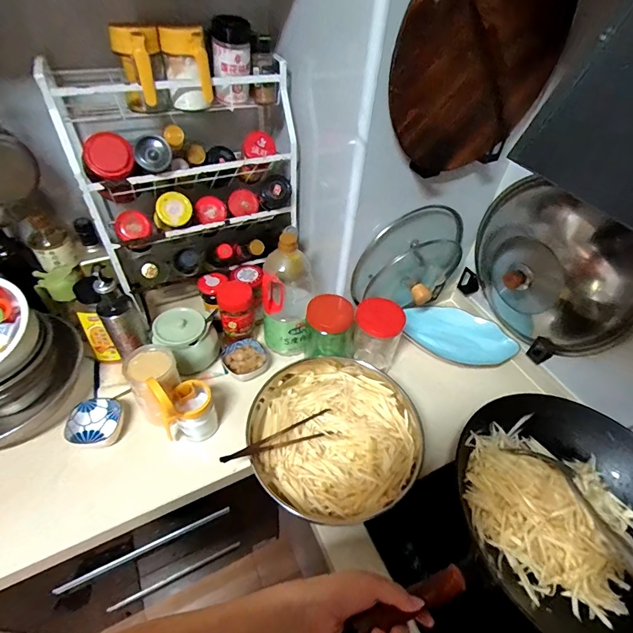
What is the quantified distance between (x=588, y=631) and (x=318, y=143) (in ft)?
2.871

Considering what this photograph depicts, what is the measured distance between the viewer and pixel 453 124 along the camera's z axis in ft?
1.971

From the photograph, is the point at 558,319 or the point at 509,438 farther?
the point at 558,319

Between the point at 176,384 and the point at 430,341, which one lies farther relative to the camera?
the point at 430,341

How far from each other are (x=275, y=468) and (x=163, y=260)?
1.886 ft

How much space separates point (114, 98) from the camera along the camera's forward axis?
0.625 m

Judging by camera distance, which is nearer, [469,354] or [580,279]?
[580,279]

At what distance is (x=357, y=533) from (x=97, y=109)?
83.3 cm

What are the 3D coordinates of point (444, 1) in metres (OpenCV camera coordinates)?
(0.161, -0.396, 0.471)

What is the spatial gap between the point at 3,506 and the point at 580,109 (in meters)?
1.180

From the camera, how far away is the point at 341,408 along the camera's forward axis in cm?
70.9

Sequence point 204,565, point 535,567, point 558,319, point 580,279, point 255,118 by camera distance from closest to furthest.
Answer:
point 535,567, point 580,279, point 558,319, point 255,118, point 204,565

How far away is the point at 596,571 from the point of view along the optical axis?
505 mm

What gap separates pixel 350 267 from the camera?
767 millimetres

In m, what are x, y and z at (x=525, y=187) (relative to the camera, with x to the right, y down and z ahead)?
(0.421, -0.260, 0.755)

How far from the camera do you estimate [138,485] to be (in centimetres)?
64.9

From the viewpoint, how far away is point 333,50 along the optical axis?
0.641m

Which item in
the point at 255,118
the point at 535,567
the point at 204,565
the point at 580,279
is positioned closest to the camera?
the point at 535,567

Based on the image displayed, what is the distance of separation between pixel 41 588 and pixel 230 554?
48.8 cm

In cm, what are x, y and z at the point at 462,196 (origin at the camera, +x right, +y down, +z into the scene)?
(29.0, -23.9, 74.5)

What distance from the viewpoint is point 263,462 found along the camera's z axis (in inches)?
26.56

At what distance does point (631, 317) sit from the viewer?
64.0cm

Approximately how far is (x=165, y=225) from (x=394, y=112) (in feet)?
1.520
